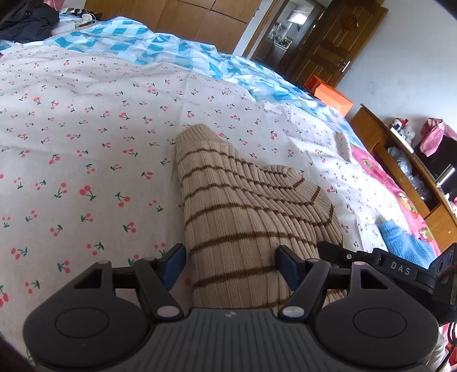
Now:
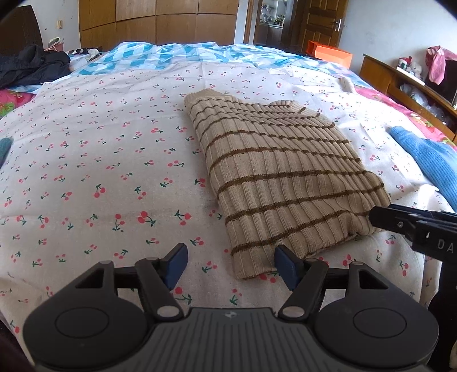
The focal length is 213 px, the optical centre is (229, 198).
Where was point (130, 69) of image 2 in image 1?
[106, 55]
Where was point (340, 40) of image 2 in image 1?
[340, 81]
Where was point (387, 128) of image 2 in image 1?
[378, 218]
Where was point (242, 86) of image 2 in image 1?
[228, 124]
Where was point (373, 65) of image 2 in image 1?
[367, 117]
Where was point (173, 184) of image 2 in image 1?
hidden
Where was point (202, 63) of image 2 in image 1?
[190, 73]
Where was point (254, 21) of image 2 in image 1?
[262, 35]
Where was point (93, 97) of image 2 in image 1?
[40, 89]
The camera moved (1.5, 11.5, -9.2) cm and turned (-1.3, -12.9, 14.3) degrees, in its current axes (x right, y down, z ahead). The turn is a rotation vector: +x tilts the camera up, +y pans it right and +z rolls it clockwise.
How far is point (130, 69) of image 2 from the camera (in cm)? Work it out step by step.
In image 1: (106, 55)
Lens distortion: too large to triangulate
Estimated depth ≈ 52.2 cm
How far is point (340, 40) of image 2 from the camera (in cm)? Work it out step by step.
In image 1: (340, 81)
Lens distortion: too large to triangulate
Estimated depth ≈ 175.0 cm
